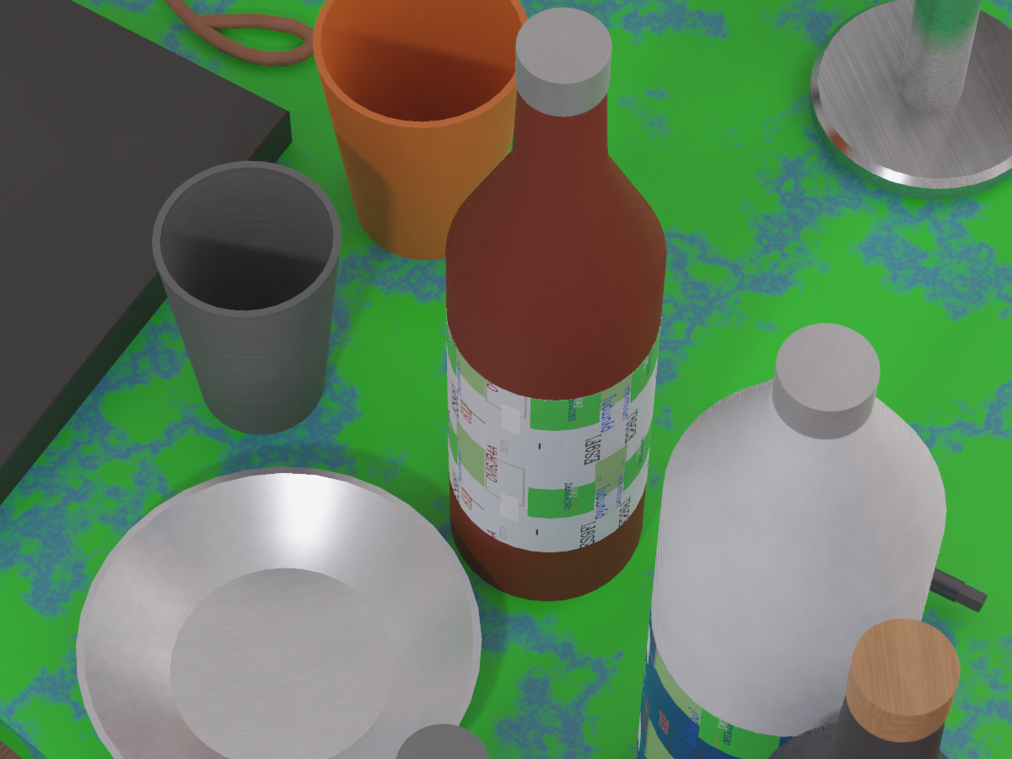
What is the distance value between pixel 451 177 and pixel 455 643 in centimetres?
18.7

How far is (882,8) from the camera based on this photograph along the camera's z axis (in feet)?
4.449

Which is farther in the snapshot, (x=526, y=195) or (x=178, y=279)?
(x=178, y=279)

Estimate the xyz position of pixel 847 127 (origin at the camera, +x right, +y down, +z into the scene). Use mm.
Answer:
(143, -106, 1323)

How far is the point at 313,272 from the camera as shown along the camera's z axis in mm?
1233

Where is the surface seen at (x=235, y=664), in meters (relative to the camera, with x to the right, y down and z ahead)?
(-0.103, 0.108, 1.201)

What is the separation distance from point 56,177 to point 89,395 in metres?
0.095

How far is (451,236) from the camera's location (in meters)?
1.079

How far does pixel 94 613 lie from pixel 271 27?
0.984 feet

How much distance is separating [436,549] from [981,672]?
0.700 feet

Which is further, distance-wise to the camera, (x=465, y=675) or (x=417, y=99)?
(x=417, y=99)

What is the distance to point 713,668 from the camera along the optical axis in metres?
0.998

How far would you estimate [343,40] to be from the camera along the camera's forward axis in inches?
49.40

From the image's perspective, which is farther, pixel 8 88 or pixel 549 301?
pixel 8 88

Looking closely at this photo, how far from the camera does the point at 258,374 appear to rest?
1209 millimetres

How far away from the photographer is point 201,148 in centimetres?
130.4

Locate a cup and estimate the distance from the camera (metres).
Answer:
[417,83], 1.301 metres

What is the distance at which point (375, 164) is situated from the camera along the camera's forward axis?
1.239 meters
